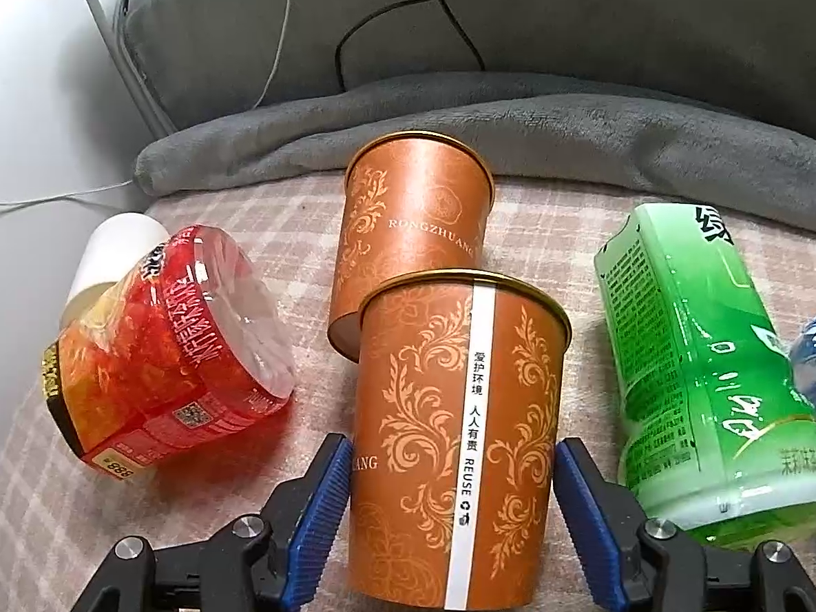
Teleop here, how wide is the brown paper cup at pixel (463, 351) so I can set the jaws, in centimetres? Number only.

5.3

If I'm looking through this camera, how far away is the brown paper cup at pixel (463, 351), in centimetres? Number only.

10.4

